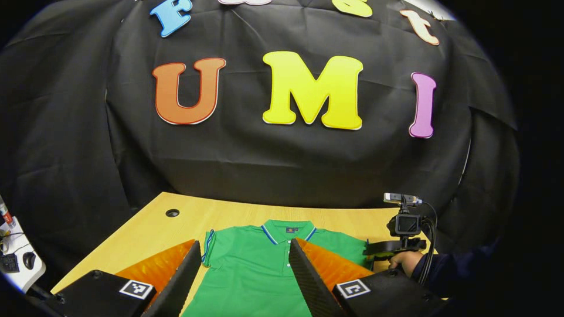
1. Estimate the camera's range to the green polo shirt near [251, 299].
28.9 centimeters
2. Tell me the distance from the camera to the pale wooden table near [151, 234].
42.3 centimeters
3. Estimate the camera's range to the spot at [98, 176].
49.9 centimeters
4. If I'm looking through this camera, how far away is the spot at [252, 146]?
64.2 centimeters
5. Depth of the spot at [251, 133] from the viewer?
63.2 centimeters
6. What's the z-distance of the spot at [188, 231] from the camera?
48.3 centimeters
